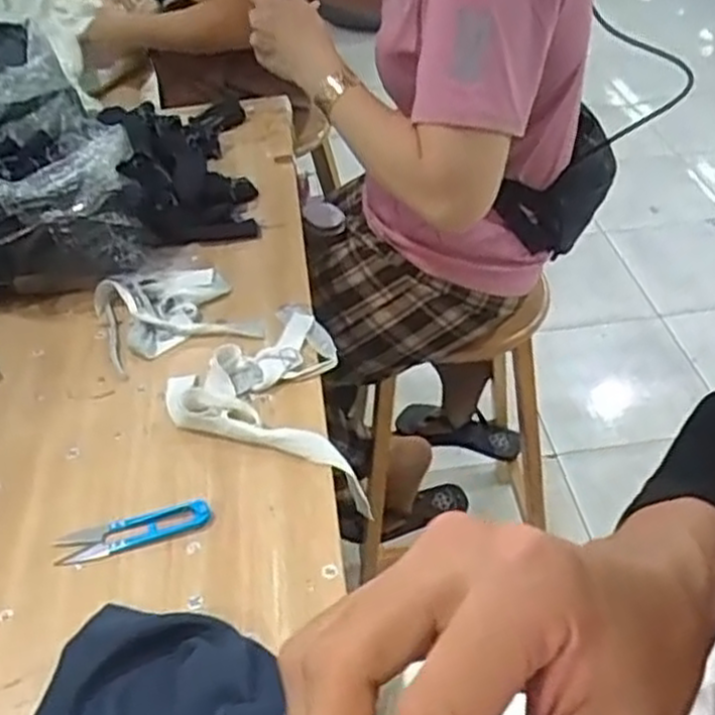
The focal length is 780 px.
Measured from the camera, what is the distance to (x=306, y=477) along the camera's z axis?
0.654 m

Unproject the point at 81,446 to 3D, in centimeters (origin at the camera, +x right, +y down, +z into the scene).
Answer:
(-24.8, 8.0, 69.6)

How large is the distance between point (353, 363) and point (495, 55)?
410 millimetres

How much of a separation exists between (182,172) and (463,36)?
43.8 cm

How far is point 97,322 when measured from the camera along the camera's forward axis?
83.0cm

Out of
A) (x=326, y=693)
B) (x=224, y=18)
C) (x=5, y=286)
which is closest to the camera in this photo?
(x=326, y=693)

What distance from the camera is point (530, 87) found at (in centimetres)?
72.6

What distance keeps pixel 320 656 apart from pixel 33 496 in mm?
523

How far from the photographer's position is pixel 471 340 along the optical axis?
0.974 metres

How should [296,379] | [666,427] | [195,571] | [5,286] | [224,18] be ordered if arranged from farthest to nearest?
1. [666,427]
2. [224,18]
3. [5,286]
4. [296,379]
5. [195,571]

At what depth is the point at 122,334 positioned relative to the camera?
80.8cm

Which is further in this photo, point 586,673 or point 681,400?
point 681,400

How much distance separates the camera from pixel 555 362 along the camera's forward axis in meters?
1.918

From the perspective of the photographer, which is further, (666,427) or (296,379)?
(666,427)

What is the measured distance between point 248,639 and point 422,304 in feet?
1.636

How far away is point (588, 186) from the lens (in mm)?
942

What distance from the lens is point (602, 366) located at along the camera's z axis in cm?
193.2

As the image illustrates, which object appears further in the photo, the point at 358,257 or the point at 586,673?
the point at 358,257

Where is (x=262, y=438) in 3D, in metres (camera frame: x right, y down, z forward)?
(-0.082, 0.070, 0.674)

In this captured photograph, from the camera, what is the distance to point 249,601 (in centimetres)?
56.1

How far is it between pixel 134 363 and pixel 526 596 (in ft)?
2.057

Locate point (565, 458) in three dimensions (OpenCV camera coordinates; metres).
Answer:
(0.460, 0.223, 1.717)

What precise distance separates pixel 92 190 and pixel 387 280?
34.8 cm
